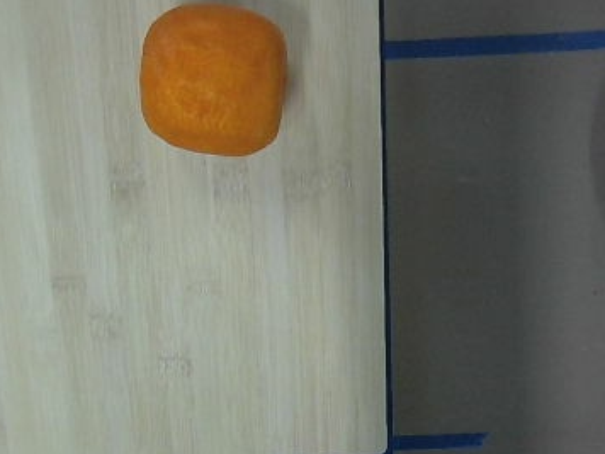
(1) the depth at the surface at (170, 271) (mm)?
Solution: Around 456 millimeters
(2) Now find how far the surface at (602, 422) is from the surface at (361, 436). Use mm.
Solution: Around 151 millimeters
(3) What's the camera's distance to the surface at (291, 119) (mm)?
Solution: Around 432 millimeters
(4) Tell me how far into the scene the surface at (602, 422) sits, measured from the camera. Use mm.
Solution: Around 488 millimeters
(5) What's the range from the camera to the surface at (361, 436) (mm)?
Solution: Around 482 millimeters
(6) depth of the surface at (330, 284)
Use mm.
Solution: Around 457 millimeters
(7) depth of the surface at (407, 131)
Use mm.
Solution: Around 443 millimeters
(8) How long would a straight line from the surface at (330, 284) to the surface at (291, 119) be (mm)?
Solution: Around 98 millimeters
